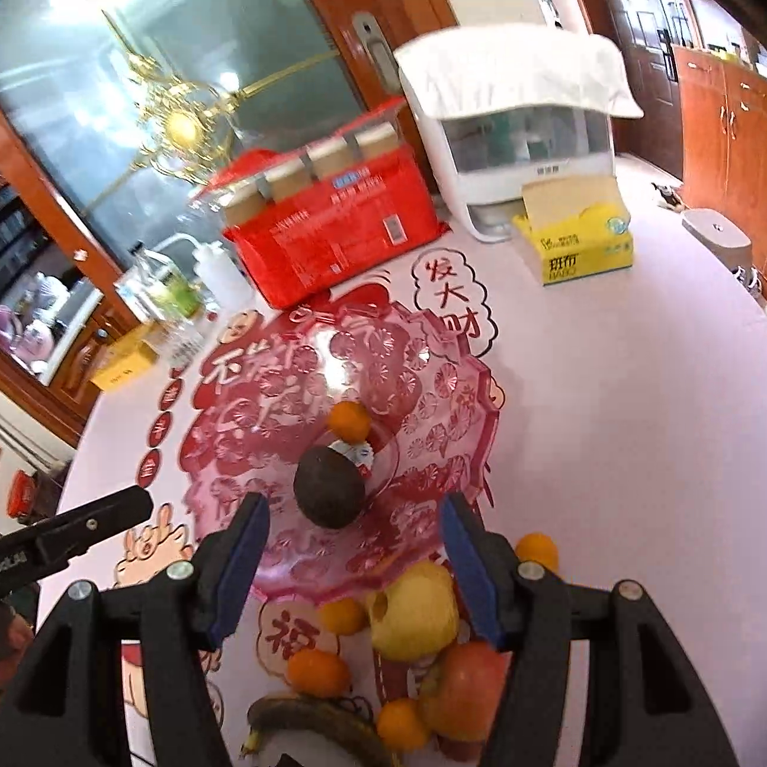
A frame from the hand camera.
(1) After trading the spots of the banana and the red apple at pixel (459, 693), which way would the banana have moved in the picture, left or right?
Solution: Right.
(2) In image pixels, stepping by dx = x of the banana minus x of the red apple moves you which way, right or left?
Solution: Left.
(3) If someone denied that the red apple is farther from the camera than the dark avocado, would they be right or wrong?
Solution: Right.
